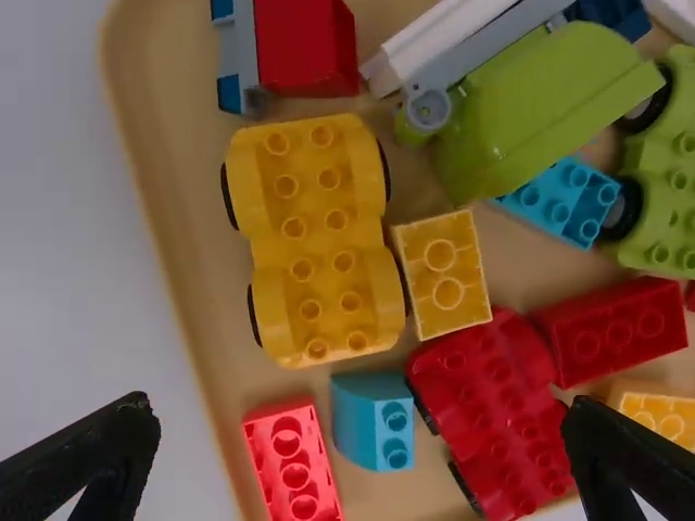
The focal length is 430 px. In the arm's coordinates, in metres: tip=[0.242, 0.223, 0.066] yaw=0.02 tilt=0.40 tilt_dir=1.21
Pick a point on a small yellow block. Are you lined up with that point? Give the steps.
Small yellow block: pixel (442, 277)
Spot straight below the gripper: (332, 345)
Gap right in the picture ≈ 0.045 m
Gap up in the picture ≈ 0.022 m
Picture right, in the arm's axes = (cos(yaw), sin(yaw)) = (cos(0.02), sin(0.02)) = (1.000, 0.020)
Picture up, in the arm's axes = (-sin(yaw), cos(yaw)) = (-0.020, 1.000)
Move = gap right · picture right + gap up · picture up = 0.045 · (1.000, 0.020) + 0.022 · (-0.020, 1.000) = (0.045, 0.023) m
Target = tip + move = (0.242, 0.223) + (0.045, 0.023) = (0.287, 0.246) m
Distance to move = √(0.045² + 0.023²) = 0.051 m
Lined up (within 0.02 m)? 0.051 ≥ 0.02, so no
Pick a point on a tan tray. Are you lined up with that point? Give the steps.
Tan tray: pixel (223, 359)
Spot straight below the gripper: (332, 345)
Gap right in the picture ≈ -0.044 m
Gap up in the picture ≈ -0.015 m
Picture right, in the arm's axes = (cos(yaw), sin(yaw)) = (cos(0.02), sin(0.02)) = (1.000, 0.020)
Picture up, in the arm's axes = (-sin(yaw), cos(yaw)) = (-0.020, 1.000)
Move = gap right · picture right + gap up · picture up = -0.044 · (1.000, 0.020) + (-0.015) · (-0.020, 1.000) = (-0.044, -0.016) m
Target = tip + move = (0.242, 0.223) + (-0.044, -0.016) = (0.198, 0.207) m
Distance to move = √((-0.044)² + (-0.016)²) = 0.047 m
Lined up (within 0.02 m)? 0.047 ≥ 0.02, so no
